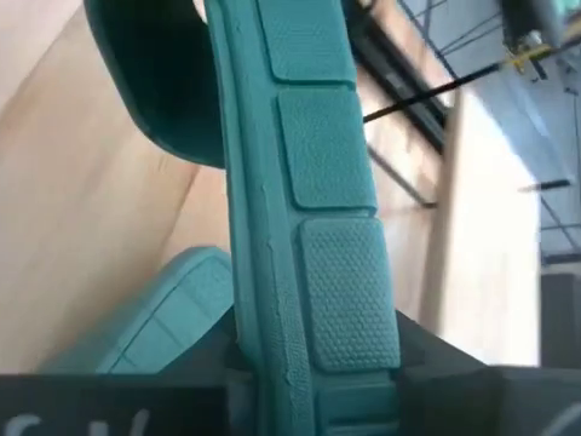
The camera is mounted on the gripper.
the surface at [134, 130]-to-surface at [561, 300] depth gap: 70.4 inches
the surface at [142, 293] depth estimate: 9.0 inches
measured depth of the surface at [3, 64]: 9.6 inches
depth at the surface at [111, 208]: 10.9 inches
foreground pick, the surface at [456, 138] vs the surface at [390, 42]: the surface at [456, 138]
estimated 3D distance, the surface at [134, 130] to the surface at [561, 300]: 94.4 inches
